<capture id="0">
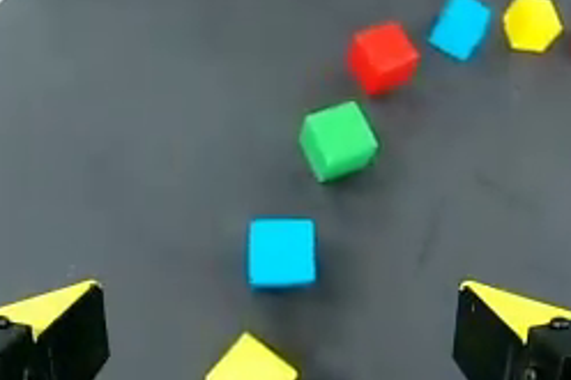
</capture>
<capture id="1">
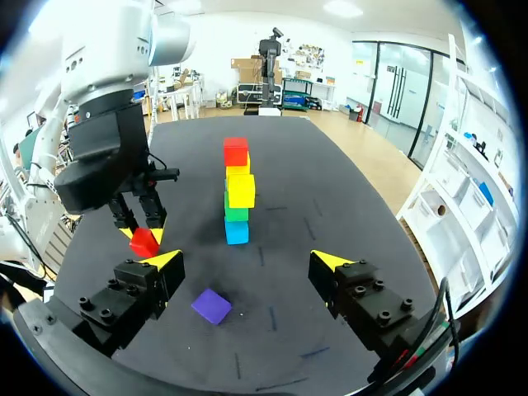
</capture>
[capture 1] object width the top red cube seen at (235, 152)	31mm
